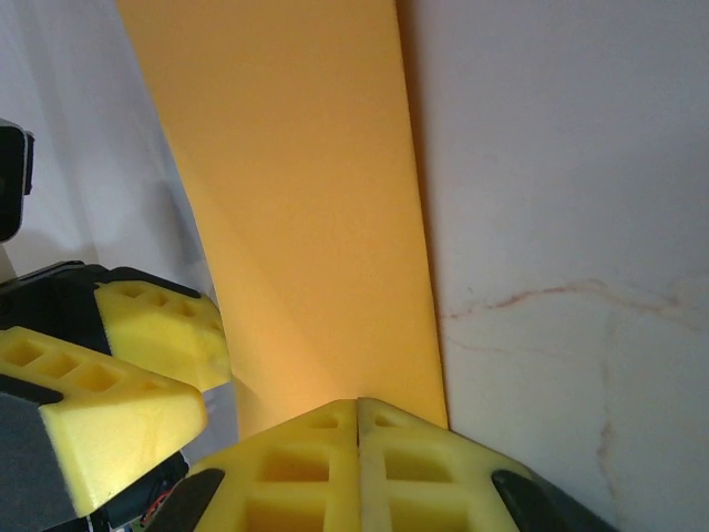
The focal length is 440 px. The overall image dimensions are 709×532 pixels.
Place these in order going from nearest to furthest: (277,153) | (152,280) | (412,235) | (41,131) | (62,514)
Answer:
(412,235) < (277,153) < (62,514) < (152,280) < (41,131)

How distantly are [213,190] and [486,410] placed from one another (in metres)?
0.094

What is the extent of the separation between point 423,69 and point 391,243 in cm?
2.8

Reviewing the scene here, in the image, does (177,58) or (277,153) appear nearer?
(277,153)

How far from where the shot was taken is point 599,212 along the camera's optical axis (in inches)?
1.83

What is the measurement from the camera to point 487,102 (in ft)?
0.178

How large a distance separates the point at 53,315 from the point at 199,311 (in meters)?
0.056

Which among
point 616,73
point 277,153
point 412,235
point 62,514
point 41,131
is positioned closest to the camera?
point 616,73

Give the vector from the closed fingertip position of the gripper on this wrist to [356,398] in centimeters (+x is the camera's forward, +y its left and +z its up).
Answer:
(0.3, 0.0, 0.4)

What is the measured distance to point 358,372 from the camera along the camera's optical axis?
3.75 inches

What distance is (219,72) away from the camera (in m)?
0.102

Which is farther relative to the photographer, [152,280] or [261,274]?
[152,280]

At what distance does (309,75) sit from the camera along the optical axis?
0.079m

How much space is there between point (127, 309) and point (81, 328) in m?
0.024

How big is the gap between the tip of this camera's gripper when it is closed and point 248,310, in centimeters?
5.4

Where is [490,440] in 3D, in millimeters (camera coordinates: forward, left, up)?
(69, -22, -28)

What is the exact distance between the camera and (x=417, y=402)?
81 mm

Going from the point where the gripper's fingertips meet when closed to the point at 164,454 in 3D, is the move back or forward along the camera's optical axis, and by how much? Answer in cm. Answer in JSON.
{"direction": "forward", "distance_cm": 2.9}

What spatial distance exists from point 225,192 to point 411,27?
0.073 meters

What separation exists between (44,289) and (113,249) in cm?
32.2

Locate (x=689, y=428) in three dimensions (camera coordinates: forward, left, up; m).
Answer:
(0.045, -0.035, -0.017)

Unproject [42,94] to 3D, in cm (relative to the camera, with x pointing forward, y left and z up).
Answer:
(56.6, 40.7, 22.5)

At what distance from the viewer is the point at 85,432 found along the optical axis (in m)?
0.110

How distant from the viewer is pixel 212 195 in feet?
0.413

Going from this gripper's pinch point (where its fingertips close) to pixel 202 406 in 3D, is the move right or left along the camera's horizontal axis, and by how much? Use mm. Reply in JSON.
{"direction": "left", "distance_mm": 46}

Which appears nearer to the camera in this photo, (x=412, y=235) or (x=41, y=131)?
(x=412, y=235)

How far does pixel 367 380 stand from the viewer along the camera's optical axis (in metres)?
0.093
